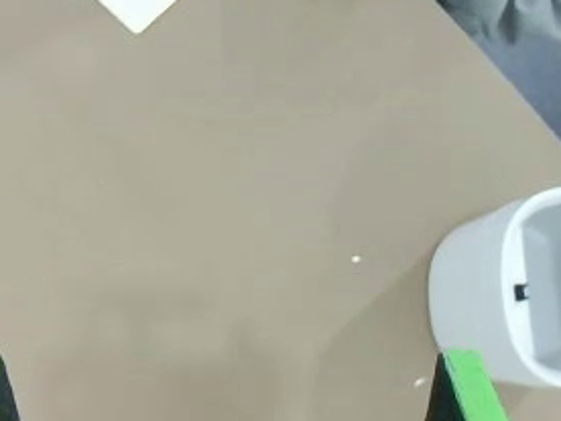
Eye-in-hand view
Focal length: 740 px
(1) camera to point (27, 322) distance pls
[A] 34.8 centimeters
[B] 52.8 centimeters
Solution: [B] 52.8 centimeters
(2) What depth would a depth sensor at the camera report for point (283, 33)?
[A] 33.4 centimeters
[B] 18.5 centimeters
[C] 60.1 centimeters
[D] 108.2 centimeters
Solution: [C] 60.1 centimeters
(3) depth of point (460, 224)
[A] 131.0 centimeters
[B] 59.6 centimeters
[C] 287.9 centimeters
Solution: [B] 59.6 centimeters
